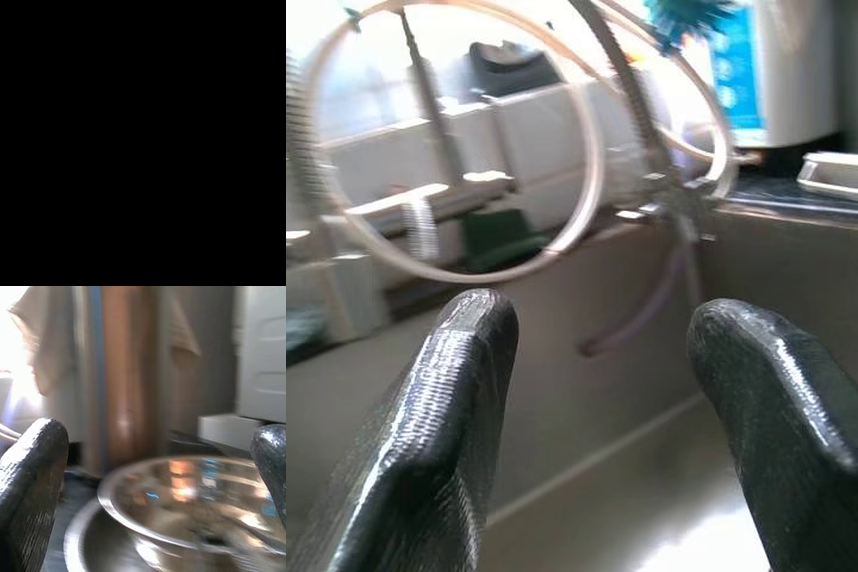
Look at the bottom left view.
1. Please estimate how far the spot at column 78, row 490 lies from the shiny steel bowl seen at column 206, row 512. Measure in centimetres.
Around 15.4 centimetres, point to point.
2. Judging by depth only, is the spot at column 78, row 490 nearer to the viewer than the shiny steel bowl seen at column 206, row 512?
no
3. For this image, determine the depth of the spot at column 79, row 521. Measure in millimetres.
Roughly 186 millimetres.
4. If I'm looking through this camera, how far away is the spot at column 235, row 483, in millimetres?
Estimated at 245 millimetres.
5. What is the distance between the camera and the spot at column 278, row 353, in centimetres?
The depth is 47.6 centimetres.
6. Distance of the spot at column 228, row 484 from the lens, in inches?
Roughly 9.7 inches from the viewpoint.
